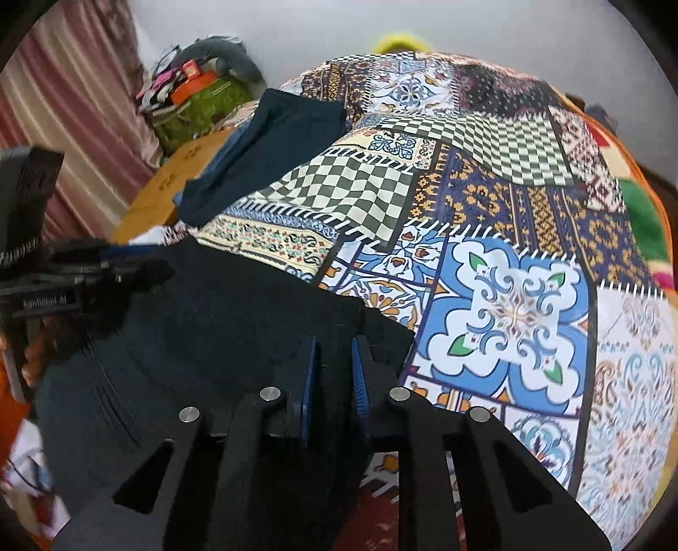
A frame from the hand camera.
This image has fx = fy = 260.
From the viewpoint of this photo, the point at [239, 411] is 0.066 m away.
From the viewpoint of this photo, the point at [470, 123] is 0.295 m away.
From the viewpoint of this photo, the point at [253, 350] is 0.138 m away.
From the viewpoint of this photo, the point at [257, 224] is 0.236 m away.
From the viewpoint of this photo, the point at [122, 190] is 1.141 m away.
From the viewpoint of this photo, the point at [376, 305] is 0.176 m away.
